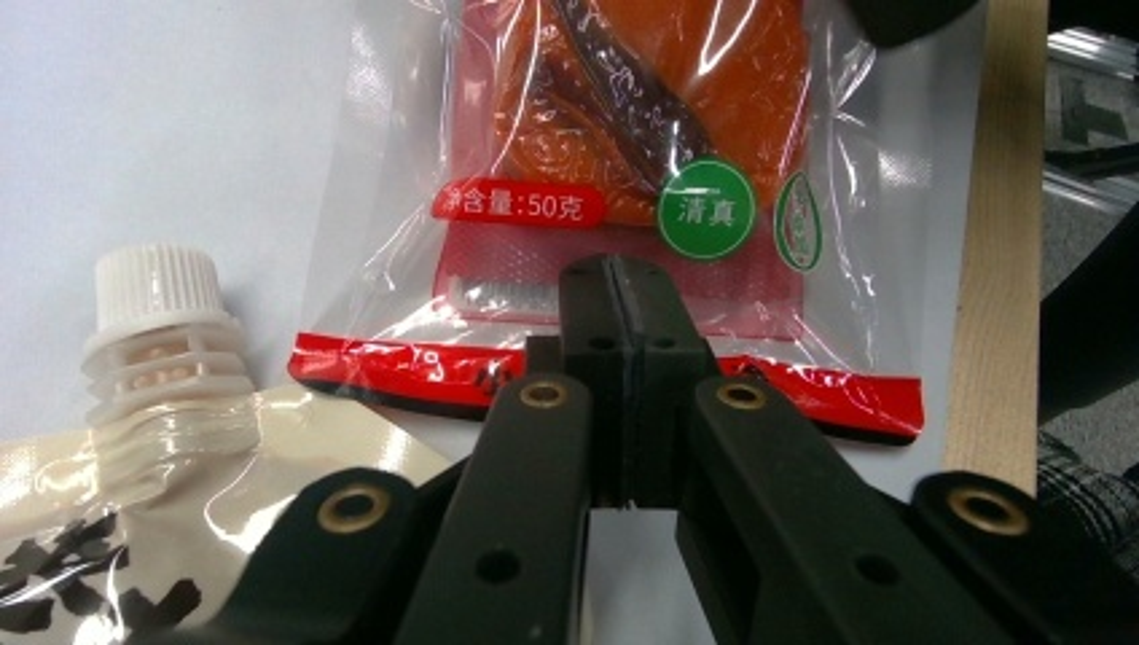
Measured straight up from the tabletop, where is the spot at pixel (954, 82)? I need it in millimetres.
It's 0 mm up.
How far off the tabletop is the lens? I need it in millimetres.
It's 106 mm up.
